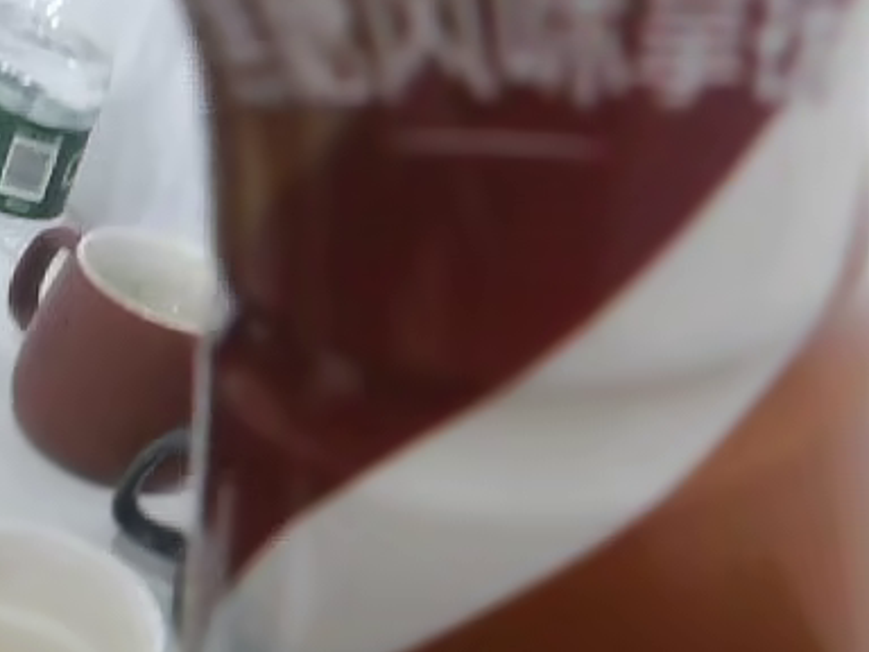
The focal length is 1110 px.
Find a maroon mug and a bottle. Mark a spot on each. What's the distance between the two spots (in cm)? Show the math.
Maroon mug: pixel (118, 320), depth ~ 42.7 cm
Bottle: pixel (44, 53), depth ~ 51.4 cm
Difference across the image ~ 15.1 cm
Depth difference = 51.4 - 42.7 = 8.7 cm
Straight-line distance = sqrt(difference across the image**2 + depth difference**2) = sqrt(15.1**2 + 8.7**2) = 17.4 cm
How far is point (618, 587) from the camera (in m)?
0.07
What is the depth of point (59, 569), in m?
0.31
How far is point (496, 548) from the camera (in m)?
0.07
